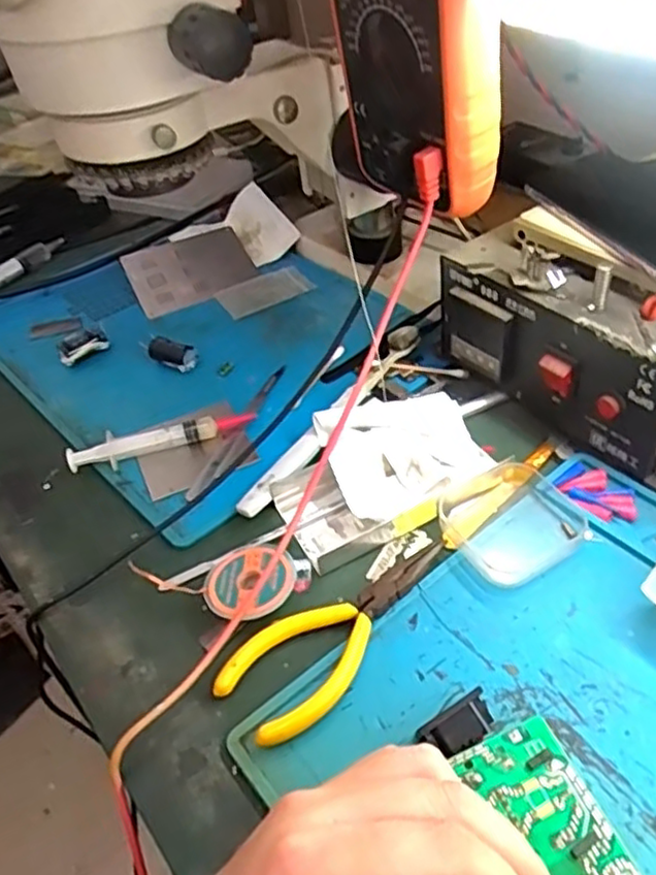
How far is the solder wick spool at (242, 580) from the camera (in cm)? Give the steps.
Opposite edges: (204, 581), (295, 581)
Real size ≈ 4.6 cm
Size in pixels = 295 - 204 = 91 px
Focal length ≈ 700 px
Distance = focal length × real size / size in pixels = 700 × 4.6 / 91 = 35.4 cm
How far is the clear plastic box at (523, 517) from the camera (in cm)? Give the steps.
Opposite edges: (448, 548), (550, 484)
Real size ≈ 6.4 cm
Size in pixels = √((550 - 448)² + (548 - 484)²) = 120 px
Distance = focal length × real size / size in pixels = 700 × 6.4 / 120 = 37.3 cm
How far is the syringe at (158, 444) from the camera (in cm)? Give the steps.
Opposite edges: (67, 463), (255, 415)
Real size ≈ 12.3 cm
Size in pixels = √((255 - 67)² + (463 - 415)²) = 194 px
Distance = focal length × real size / size in pixels = 700 × 12.3 / 194 = 44.4 cm
